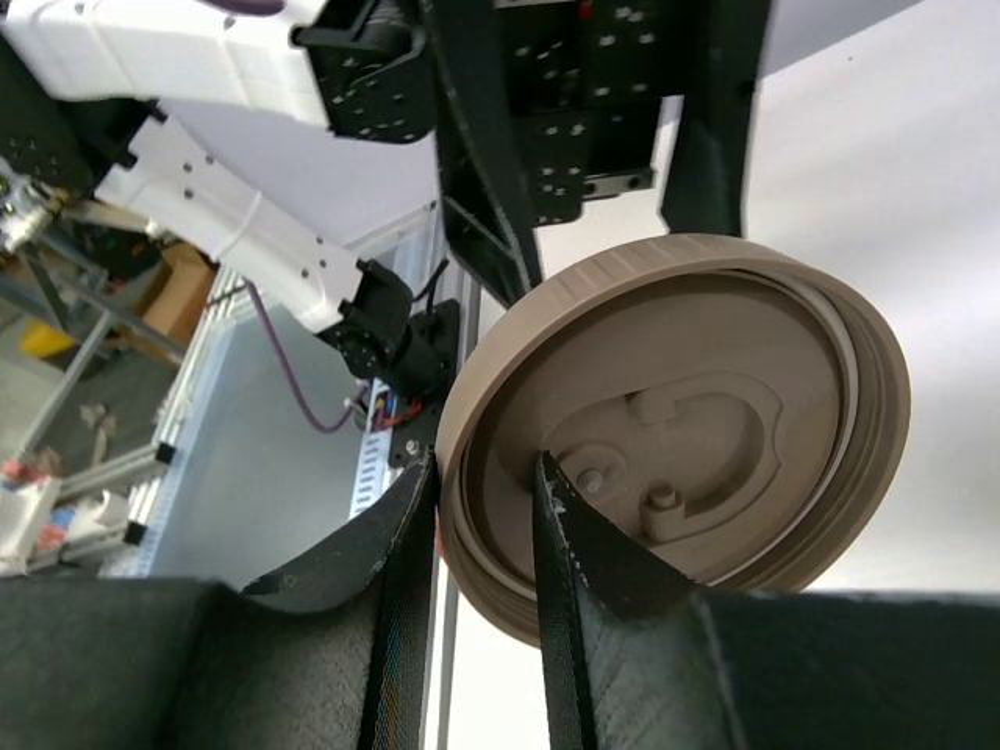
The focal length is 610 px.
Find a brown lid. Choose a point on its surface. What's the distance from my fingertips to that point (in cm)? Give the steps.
Where the fingertips would meet: pixel (484, 463), depth ≈ 14.9 cm
Brown lid: pixel (713, 386), depth ≈ 14.3 cm
Forward = object depth - fingertip depth = 14.3 - 14.9 = -0.6 cm
Right of the fingertips ≈ 5.4 cm
Down from the fingertips ≈ -1.9 cm
Total distance = sqrt(forward^2 + right^2 + down^2) = sqrt((-0.6)^2 + 5.4^2 + (-1.9)^2) = 5.8 cm
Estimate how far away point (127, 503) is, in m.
0.906
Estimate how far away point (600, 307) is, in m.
0.127
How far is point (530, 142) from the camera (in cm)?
23.1
